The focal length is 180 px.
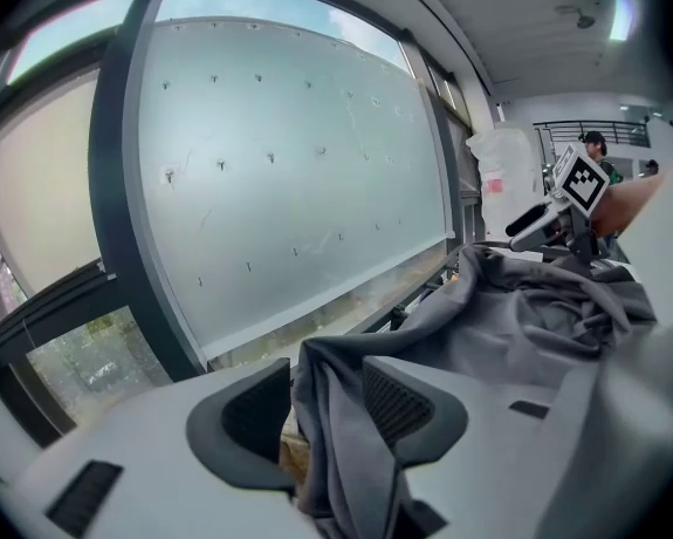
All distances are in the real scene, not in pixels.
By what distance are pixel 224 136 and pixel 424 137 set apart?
113.8 cm

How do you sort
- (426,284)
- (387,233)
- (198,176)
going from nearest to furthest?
(426,284) < (198,176) < (387,233)

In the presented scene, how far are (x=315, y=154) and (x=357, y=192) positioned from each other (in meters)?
0.22

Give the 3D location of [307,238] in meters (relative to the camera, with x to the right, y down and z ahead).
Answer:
(-0.098, -0.105, 0.581)

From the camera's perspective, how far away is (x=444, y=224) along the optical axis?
1171 millimetres

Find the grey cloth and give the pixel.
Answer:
(538, 315)

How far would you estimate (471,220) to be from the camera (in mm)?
1673

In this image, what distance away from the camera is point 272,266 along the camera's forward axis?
52.8 centimetres

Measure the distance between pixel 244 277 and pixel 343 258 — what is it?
1.204ft

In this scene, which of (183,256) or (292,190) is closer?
(183,256)

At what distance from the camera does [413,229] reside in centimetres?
93.7

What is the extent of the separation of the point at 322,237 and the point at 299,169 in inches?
9.57

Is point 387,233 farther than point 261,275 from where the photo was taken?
Yes

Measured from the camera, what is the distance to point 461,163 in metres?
1.38

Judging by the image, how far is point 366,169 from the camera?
2.247 feet

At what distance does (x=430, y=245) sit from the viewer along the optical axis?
106.6 cm

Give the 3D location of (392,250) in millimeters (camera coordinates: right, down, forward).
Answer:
(278, -96, 849)

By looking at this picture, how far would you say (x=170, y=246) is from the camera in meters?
0.35
